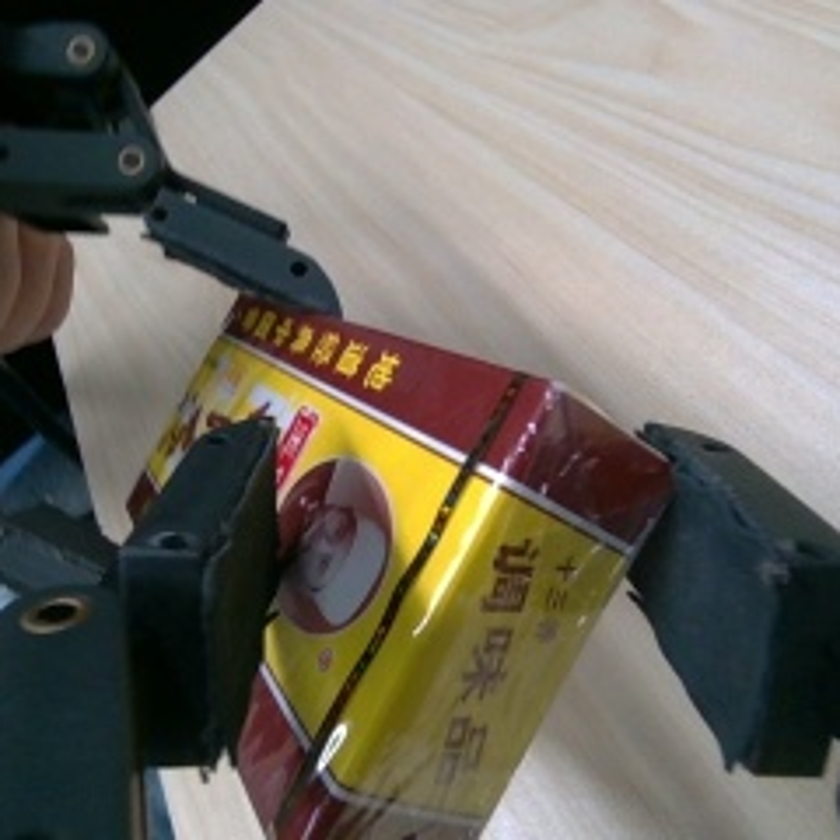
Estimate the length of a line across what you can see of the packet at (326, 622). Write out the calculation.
True size ≈ 5.7 cm
Edges: (241, 773), (474, 362)
Apparent size = √((474 - 241)² + (773 - 362)²) = 472 px
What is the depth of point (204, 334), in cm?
29.3
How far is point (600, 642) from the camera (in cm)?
16.0
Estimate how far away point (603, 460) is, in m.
0.075
